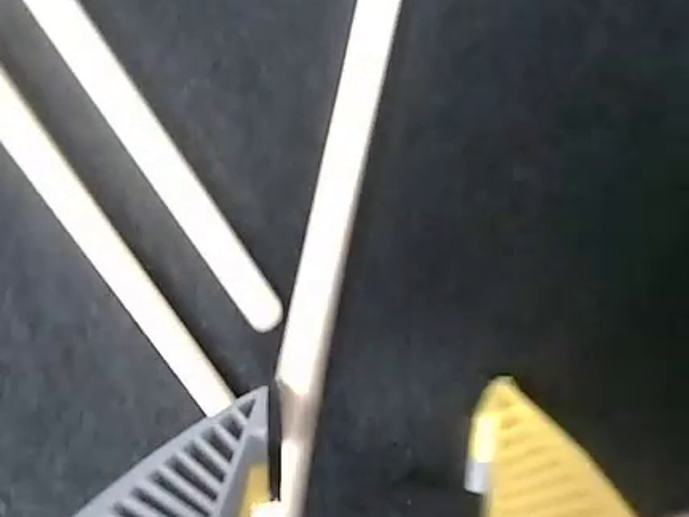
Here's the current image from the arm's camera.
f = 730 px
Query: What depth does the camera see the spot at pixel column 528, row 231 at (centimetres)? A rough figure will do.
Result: around 12 centimetres
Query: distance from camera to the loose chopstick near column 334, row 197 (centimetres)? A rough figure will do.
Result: around 12 centimetres
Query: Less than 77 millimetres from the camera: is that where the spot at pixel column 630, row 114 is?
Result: nope
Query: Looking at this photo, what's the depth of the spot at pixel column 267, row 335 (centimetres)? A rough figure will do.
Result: around 13 centimetres
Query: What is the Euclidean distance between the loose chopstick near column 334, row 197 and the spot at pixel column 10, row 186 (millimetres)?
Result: around 52 millimetres
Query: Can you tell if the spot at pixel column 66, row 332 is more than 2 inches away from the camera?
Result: yep
